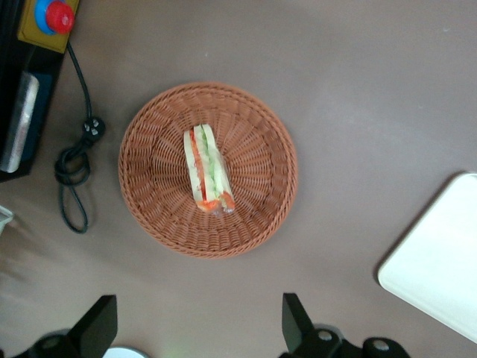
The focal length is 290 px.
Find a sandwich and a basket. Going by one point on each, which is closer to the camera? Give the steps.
Sandwich: at (207, 168), depth ~ 44.3 cm
Basket: at (149, 217), depth ~ 50.1 cm
Depths: 44.3 < 50.1
Answer: sandwich
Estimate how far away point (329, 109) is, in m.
0.497
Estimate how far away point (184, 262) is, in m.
0.568
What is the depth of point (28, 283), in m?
0.592
